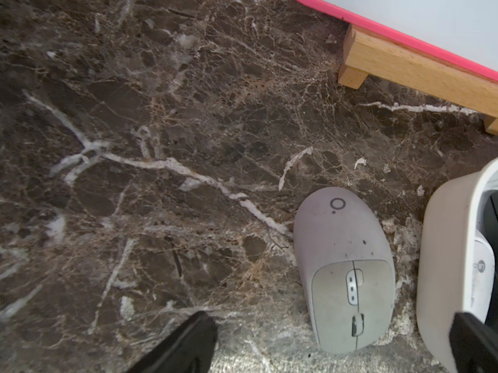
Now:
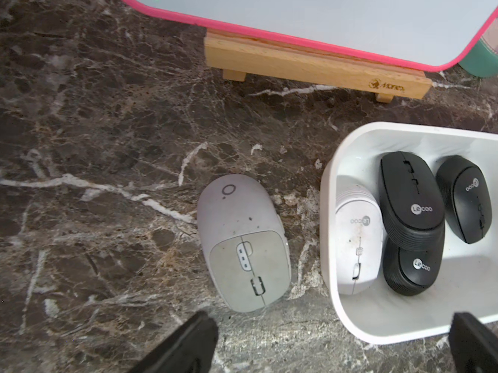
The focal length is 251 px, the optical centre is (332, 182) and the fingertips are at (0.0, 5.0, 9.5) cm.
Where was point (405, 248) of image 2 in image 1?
out of view
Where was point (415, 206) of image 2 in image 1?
out of view
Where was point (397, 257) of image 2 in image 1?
out of view
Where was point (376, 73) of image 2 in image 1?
out of view
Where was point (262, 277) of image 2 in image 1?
[365, 314]
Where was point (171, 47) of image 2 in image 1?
[292, 43]
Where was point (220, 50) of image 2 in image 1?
[367, 47]
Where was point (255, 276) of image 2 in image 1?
[358, 312]
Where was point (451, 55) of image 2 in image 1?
out of view
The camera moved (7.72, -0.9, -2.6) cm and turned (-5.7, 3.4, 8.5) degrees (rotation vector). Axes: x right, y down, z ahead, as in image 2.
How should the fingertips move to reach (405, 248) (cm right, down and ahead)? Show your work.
In image 1: out of view, so can't triangulate
Depth by eye ≈ 23.0 cm
Right of the camera ≈ 6.7 cm
Down from the camera ≈ 5.7 cm
Offset = (right, down, depth) - fingertips = (6.7, 5.7, 23.0) - (0.0, 5.0, 9.5) = (6.7, 0.7, 13.5) cm
Between the fingers? no
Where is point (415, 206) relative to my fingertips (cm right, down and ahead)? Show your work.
In image 1: out of view, so can't triangulate
Depth by eye ≈ 22.7 cm
Right of the camera ≈ 7.5 cm
Down from the camera ≈ 2.0 cm
Offset = (right, down, depth) - fingertips = (7.5, 2.0, 22.7) - (0.0, 5.0, 9.5) = (7.5, -3.0, 13.2) cm
Between the fingers? no
